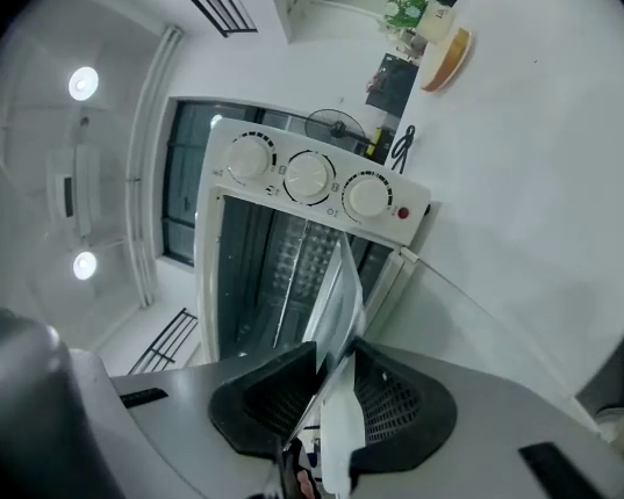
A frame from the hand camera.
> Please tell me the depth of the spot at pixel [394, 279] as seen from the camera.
around 7.5in
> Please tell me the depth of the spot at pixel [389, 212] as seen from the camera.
around 6.9in
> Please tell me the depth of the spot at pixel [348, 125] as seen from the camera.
around 90.4in
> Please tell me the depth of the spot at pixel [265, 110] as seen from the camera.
around 101.9in
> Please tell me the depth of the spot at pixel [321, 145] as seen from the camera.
around 6.2in
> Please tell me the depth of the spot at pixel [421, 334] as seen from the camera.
around 5.4in
